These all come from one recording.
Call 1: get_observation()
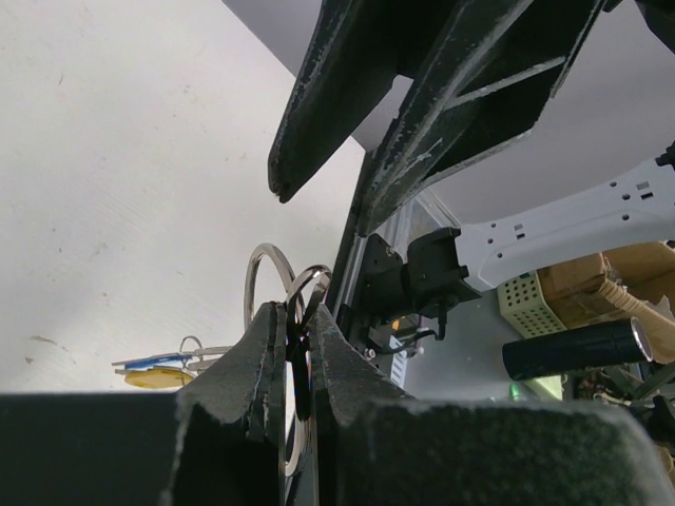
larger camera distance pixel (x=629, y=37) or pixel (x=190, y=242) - pixel (x=629, y=37)
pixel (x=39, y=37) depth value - 38 cm
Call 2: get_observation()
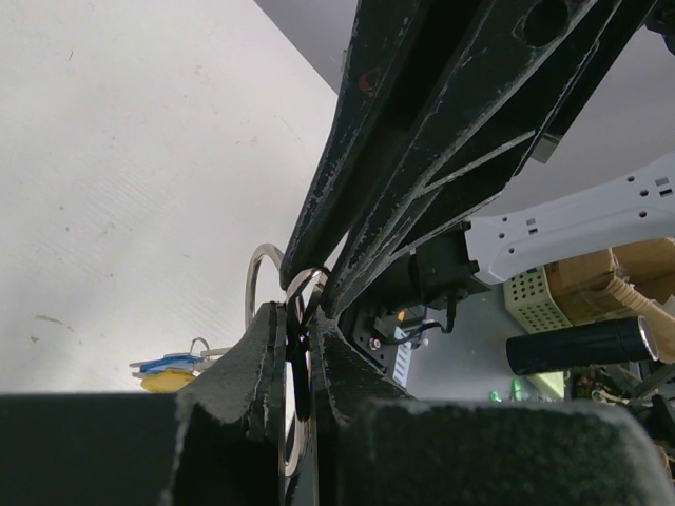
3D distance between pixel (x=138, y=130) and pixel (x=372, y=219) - 36 cm
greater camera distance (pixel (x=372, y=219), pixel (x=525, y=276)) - pixel (x=525, y=276)
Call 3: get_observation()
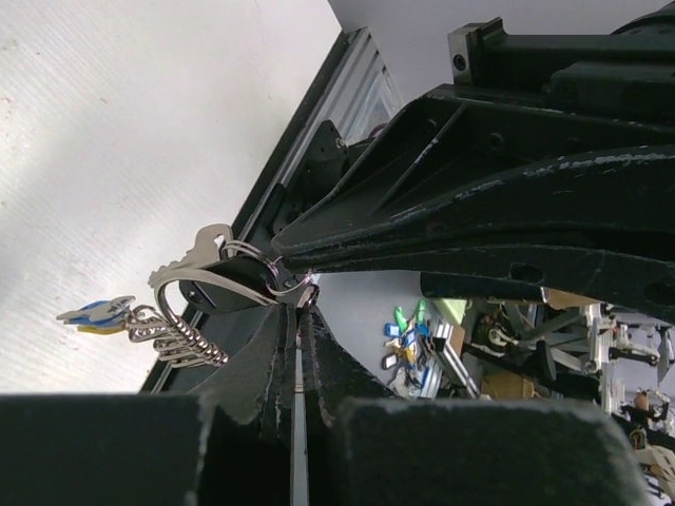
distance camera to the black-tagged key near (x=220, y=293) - 18 cm
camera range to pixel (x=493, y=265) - 15 cm
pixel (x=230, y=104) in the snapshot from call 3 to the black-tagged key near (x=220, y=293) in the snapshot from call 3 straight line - 35 cm
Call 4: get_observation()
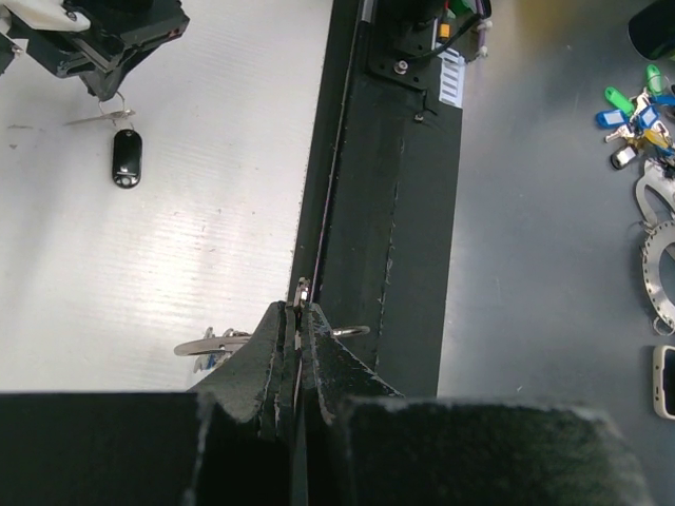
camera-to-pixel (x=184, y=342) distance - 35 cm
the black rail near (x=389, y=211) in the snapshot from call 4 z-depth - 44 cm
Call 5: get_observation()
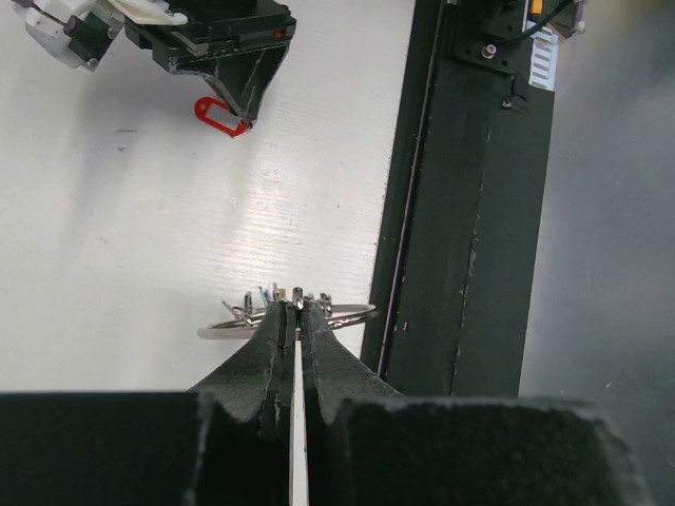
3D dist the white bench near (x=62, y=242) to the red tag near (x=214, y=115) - 16 cm
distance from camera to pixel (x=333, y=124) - 42 cm
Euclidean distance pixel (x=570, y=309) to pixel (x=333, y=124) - 28 cm
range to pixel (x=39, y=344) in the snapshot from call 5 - 33 cm
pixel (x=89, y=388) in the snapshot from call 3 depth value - 34 cm
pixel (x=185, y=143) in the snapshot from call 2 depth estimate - 44 cm
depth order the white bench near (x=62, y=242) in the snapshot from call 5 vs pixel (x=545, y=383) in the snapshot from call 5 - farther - pixel (x=545, y=383) in the snapshot from call 5
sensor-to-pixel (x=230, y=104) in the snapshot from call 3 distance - 47 cm
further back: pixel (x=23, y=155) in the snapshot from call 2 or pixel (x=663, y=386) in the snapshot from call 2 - pixel (x=663, y=386) in the snapshot from call 2
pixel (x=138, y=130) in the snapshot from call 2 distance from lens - 41 cm
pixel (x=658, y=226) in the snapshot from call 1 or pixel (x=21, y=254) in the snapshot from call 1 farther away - pixel (x=658, y=226) in the snapshot from call 1
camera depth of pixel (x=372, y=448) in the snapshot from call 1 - 3 cm
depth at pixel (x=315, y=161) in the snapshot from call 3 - 58 cm
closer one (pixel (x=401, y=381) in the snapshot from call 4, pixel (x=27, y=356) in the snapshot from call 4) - pixel (x=27, y=356) in the snapshot from call 4
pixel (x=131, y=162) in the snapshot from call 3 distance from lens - 38 cm
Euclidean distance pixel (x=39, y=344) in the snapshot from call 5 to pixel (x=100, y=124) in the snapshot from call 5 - 18 cm
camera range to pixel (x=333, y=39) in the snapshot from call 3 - 64 cm
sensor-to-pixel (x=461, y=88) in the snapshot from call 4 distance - 51 cm
